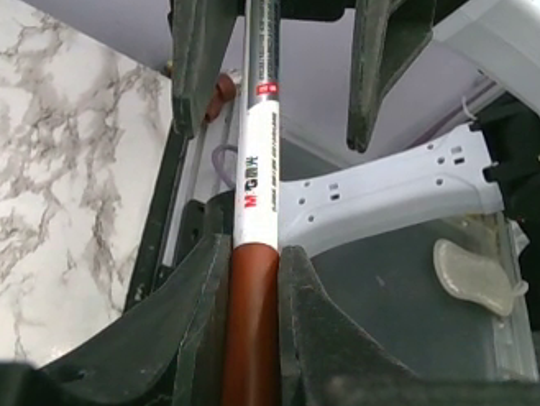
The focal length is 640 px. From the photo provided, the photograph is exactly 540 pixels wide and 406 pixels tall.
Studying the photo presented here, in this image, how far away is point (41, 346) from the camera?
0.56 m

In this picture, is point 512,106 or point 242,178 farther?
point 512,106

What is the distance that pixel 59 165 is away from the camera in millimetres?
652

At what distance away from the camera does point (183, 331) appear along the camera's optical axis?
93 mm

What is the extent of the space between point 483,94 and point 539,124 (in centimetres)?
32.9

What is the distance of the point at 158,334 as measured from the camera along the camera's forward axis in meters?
0.09

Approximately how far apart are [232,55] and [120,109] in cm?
16.8

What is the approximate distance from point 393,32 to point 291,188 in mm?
368

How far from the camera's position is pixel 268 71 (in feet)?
0.55

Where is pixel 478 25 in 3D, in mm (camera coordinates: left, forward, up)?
(-119, 361, 101)

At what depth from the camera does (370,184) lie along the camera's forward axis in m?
0.53

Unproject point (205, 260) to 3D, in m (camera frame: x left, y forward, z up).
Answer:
(0.013, 0.128, -0.011)

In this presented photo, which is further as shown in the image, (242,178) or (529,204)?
(529,204)

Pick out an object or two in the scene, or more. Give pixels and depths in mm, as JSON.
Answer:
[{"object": "marker", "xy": [253, 188], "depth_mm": 145}]

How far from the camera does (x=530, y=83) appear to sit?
0.40 m

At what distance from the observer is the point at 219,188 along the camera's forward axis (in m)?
0.76

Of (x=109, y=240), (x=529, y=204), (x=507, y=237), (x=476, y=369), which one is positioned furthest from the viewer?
(x=507, y=237)

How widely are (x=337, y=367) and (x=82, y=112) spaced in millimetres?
666
